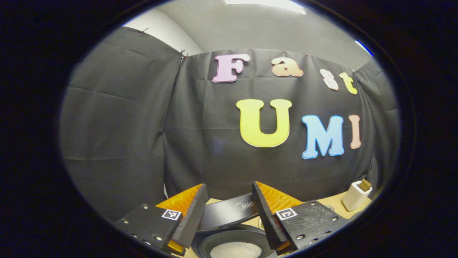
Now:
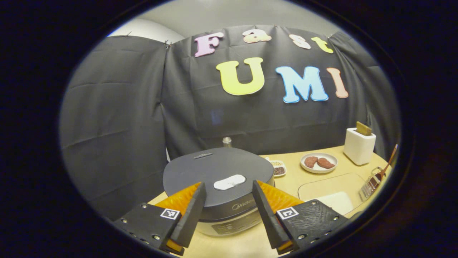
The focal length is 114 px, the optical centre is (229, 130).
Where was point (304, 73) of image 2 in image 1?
[328, 125]
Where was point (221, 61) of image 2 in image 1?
[243, 96]
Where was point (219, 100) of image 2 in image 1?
[233, 147]
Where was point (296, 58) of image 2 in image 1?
[323, 103]
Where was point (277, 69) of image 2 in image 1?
[303, 118]
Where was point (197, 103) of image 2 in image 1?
[207, 144]
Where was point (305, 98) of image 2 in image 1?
[323, 153]
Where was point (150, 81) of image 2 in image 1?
[154, 102]
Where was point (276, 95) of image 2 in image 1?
[296, 149]
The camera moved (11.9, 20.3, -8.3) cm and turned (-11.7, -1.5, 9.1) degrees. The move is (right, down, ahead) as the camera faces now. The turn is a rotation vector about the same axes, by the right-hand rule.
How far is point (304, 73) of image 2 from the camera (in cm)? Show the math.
Same point in image 1: (328, 125)
Lens distortion: too large to triangulate
Depth by eye ≈ 59.4 cm
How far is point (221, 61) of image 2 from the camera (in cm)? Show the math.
Same point in image 1: (243, 96)
Lens distortion: too large to triangulate
Depth by eye ≈ 72.7 cm
